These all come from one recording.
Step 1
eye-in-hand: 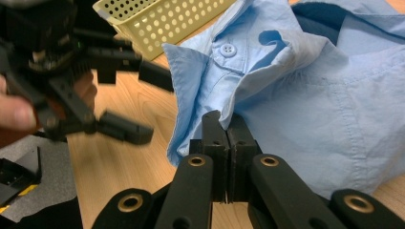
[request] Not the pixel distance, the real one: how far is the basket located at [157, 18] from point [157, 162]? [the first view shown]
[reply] 23.9 centimeters.
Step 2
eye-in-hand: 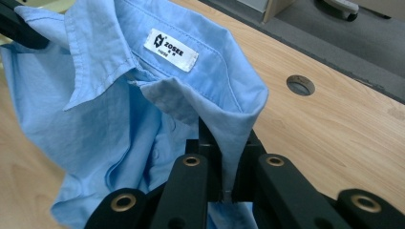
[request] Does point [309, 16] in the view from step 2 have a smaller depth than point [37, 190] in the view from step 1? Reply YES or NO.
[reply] NO.
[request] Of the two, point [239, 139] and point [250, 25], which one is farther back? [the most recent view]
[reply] Point [250, 25].
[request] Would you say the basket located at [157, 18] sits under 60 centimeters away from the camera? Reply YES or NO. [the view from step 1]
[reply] YES.
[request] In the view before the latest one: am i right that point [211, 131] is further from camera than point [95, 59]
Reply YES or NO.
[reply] NO.
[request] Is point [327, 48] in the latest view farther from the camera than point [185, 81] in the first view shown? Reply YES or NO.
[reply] YES.
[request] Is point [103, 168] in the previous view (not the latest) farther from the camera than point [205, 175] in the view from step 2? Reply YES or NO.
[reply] YES.
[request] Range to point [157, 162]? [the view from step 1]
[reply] 23.2 centimeters.
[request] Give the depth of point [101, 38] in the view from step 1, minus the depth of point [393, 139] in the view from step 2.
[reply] -11.0 centimeters.
